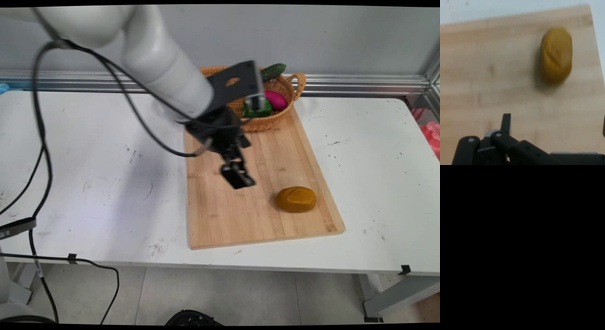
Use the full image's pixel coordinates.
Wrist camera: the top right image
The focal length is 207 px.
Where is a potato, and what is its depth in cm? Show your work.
Position in the image: (556, 54)
Opposite edges: (539, 56), (572, 57)
Size in the image = √((572 - 539)² + (57 - 56)²) = 33 px
Real size ≈ 5.1 cm
Depth = focal length · real size / size in the image = 207 · 5.1 / 33 = 32.0 cm
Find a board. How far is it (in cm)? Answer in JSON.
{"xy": [463, 75], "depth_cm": 38.2}
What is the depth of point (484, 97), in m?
0.368
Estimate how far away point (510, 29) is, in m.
0.393
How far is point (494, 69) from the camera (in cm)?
37.9
